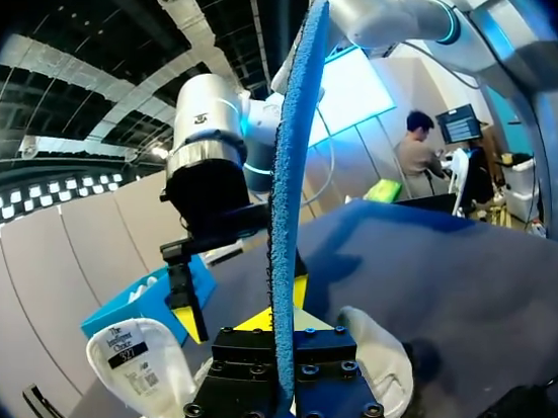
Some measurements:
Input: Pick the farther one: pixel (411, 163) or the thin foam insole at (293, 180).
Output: pixel (411, 163)
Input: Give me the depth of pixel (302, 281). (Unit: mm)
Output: 175 millimetres
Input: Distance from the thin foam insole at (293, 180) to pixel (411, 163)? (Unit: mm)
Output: 1801 millimetres
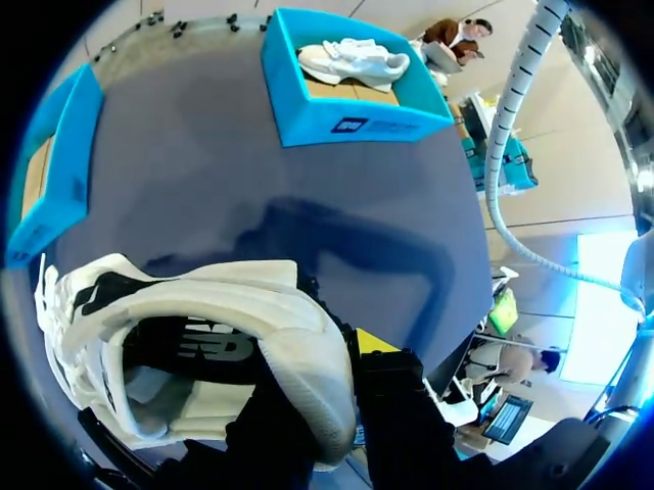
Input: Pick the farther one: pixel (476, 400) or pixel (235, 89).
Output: pixel (476, 400)
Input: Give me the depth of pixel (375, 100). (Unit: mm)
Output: 450 millimetres
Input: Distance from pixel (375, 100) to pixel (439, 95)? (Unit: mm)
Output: 167 millimetres
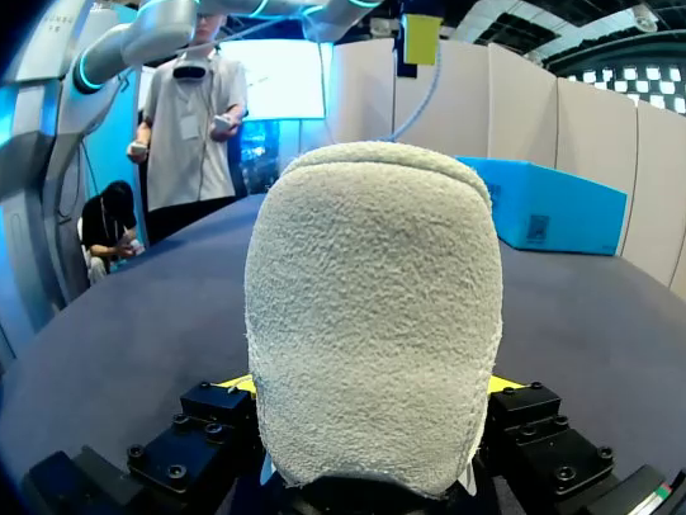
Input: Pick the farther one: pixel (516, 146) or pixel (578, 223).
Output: pixel (516, 146)
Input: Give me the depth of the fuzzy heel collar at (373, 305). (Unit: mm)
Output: 53 millimetres
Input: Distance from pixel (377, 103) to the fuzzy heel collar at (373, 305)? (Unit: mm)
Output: 2006 millimetres
